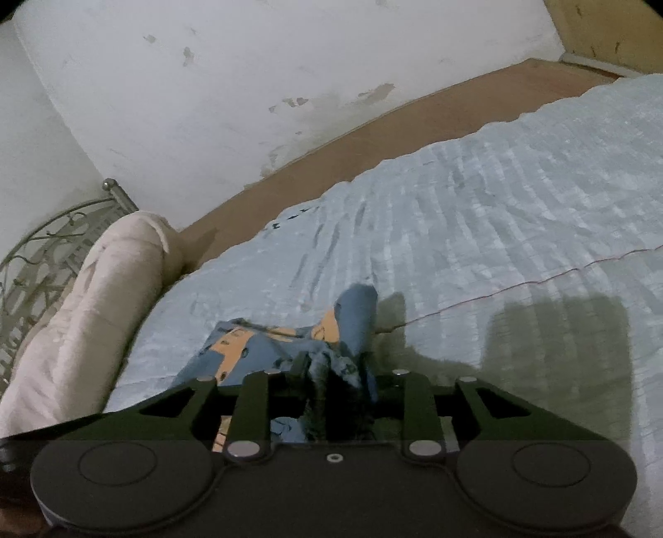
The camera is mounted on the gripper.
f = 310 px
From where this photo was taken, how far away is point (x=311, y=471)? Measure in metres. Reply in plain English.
The camera sees point (x=311, y=471) at a depth of 0.050 metres.
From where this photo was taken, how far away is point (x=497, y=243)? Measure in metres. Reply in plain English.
The camera sees point (x=497, y=243) at a depth of 0.209 metres.
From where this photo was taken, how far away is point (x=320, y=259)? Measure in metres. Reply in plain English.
The camera sees point (x=320, y=259) at a depth of 0.354 metres.
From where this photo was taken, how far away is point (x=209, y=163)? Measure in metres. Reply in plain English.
The camera sees point (x=209, y=163) at a depth of 1.350 metres.
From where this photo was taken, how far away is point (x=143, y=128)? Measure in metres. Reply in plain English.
The camera sees point (x=143, y=128) at a depth of 1.233 metres.
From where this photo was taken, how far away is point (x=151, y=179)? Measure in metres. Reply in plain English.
The camera sees point (x=151, y=179) at a depth of 1.454 metres.
